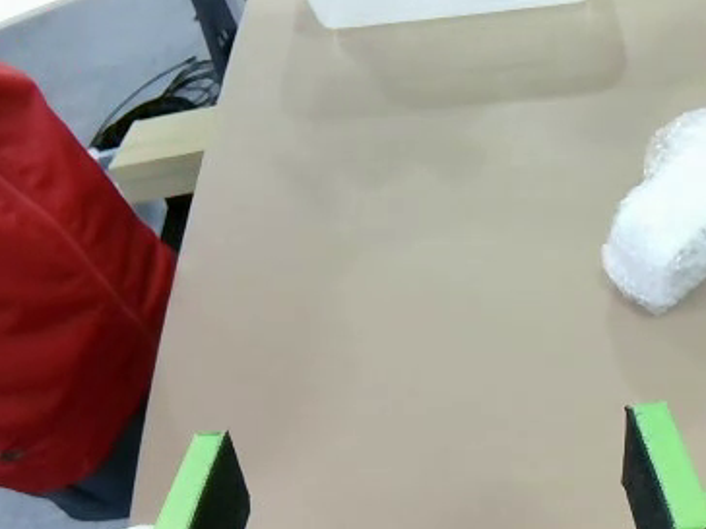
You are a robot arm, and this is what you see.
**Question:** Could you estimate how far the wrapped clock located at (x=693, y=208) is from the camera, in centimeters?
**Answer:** Around 41.8 centimeters

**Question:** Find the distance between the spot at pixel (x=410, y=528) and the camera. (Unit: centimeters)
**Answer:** Around 43.3 centimeters

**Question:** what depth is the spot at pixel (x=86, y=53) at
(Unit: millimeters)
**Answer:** Around 2513 millimeters

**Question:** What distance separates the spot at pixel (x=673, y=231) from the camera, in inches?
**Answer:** Around 16.2 inches

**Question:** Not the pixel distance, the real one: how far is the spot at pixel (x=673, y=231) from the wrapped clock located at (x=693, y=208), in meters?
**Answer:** Around 0.024 meters

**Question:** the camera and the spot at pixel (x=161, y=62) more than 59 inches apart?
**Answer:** Yes

